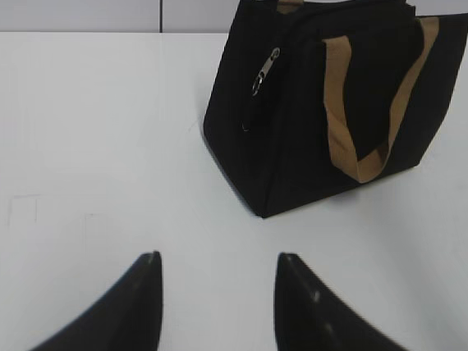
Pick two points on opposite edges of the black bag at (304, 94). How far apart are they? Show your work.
True span ~ 24.2 cm
Edges: (217, 70), (436, 132)
Span in the image = sqrt((436 - 217)**2 + (132 - 70)**2) = 228 px
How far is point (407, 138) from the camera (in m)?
0.415
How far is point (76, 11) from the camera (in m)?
0.607
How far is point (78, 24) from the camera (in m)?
0.622
